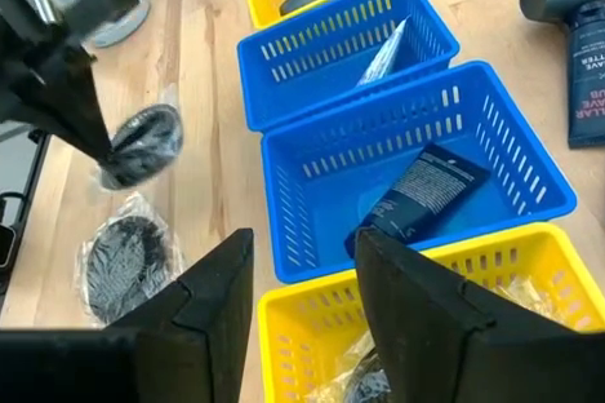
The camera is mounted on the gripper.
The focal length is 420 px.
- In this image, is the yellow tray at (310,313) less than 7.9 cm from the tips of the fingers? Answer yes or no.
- No
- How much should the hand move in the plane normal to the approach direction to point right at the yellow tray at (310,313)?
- Right by 1.6 cm, then down by 10.0 cm
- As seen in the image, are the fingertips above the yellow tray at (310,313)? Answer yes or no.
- Yes
